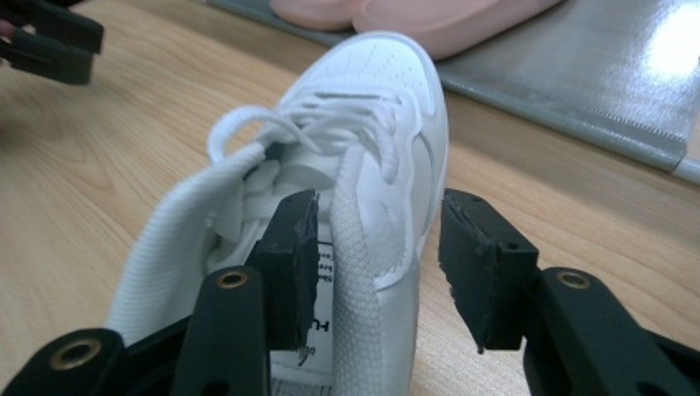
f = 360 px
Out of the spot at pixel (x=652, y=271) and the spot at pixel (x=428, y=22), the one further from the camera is the spot at pixel (x=428, y=22).
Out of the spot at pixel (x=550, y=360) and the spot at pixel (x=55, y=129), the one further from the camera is the spot at pixel (x=55, y=129).
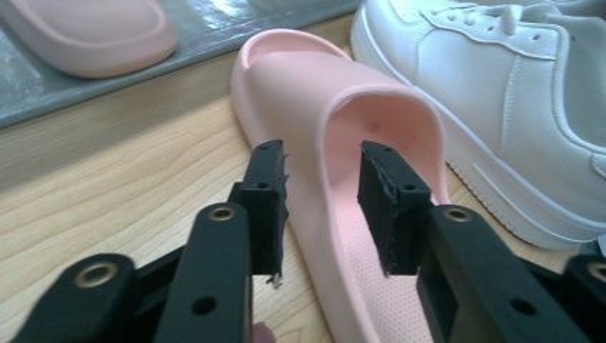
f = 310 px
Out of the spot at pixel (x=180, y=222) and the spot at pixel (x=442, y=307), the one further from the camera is the spot at pixel (x=180, y=222).
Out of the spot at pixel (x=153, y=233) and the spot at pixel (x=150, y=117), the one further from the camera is the spot at pixel (x=150, y=117).
